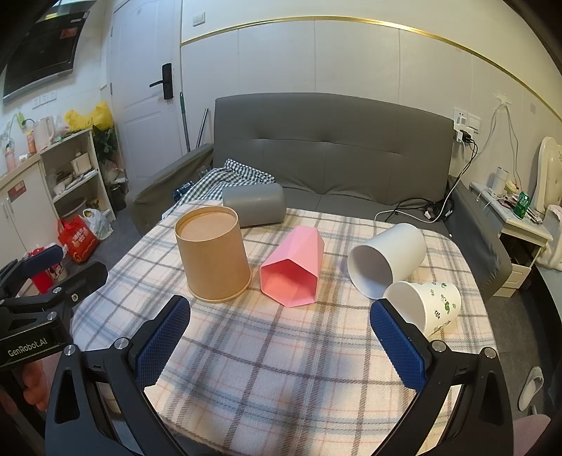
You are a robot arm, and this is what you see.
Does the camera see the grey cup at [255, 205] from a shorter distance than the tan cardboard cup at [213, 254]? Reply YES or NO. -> NO
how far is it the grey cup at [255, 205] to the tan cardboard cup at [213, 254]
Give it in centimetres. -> 14.8 cm
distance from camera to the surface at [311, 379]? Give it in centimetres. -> 16.8 cm
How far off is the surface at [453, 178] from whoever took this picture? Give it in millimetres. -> 724 mm
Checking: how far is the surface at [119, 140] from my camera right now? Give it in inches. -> 53.8 in
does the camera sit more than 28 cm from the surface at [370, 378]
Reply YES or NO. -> NO
